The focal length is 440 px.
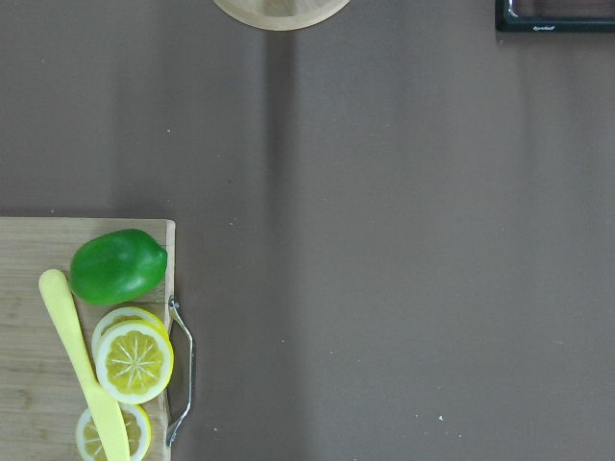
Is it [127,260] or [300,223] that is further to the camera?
[300,223]

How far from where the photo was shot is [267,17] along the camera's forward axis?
35.0 centimetres

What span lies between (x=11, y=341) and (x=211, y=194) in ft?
0.640

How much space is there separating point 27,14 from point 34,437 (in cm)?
34.5

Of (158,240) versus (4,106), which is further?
(4,106)

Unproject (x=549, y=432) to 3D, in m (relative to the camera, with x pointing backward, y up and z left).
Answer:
(-0.337, -0.155, -0.183)

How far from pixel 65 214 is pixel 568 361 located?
1.357 feet

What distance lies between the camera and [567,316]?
33.9 cm

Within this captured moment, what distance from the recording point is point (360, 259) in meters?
0.349

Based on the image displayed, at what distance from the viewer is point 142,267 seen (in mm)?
303

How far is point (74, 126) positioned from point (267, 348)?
0.241 meters

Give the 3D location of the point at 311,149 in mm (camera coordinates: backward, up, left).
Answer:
(-354, 64, -2)

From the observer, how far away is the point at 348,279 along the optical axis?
0.349 m

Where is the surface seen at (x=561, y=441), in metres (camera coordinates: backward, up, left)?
(-0.336, -0.162, -0.192)

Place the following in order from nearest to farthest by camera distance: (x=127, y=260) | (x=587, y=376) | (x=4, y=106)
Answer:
(x=127, y=260) → (x=587, y=376) → (x=4, y=106)

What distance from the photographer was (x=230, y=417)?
1.154 feet

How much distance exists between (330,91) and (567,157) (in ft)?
0.625

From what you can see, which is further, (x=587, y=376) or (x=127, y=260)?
(x=587, y=376)

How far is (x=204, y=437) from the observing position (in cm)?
35.2

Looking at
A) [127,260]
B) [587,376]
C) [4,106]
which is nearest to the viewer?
[127,260]

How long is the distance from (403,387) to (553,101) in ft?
0.823

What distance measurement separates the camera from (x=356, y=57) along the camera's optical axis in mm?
353

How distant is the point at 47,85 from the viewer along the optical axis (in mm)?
368
